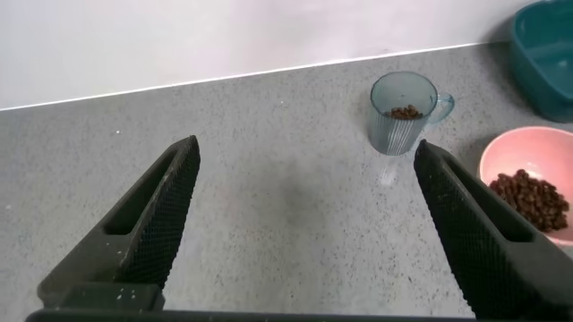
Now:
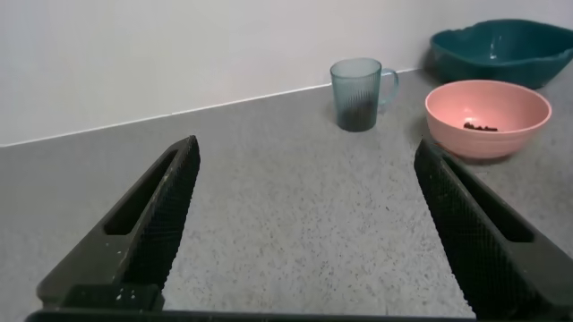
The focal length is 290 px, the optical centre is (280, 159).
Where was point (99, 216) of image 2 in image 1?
hidden
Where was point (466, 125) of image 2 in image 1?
[521, 174]
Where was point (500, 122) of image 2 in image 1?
[564, 182]
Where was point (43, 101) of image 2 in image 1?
[19, 70]
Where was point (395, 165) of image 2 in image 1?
[427, 219]
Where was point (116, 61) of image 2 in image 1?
[96, 29]
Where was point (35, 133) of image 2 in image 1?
[23, 99]
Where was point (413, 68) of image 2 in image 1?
[475, 42]
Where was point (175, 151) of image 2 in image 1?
on the gripper
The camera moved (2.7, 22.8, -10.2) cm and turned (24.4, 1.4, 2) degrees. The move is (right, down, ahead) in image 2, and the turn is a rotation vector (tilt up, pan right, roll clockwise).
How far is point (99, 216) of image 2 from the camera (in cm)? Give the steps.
Match in image 1: hidden, so can't triangulate
Depth by eye ≈ 46.7 cm
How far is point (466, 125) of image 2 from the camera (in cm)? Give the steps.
Match in image 1: (521, 174)
Lens distortion: small
Without the rotation = (521, 174) rotated by (-24.4, -1.4, -2) degrees = (539, 297)
Parallax in y = 297 - 125 = 172 px
Pixels from centre = 297 - 159 = 138 px
Depth = (focal length * move down - pixels from centre * move ahead) / parallax = (290 * 22.8 - 138 * (-10.2)) / 172 = (6612 - (-1407.6)) / 172 = 8019.6 / 172 = 46.6 cm
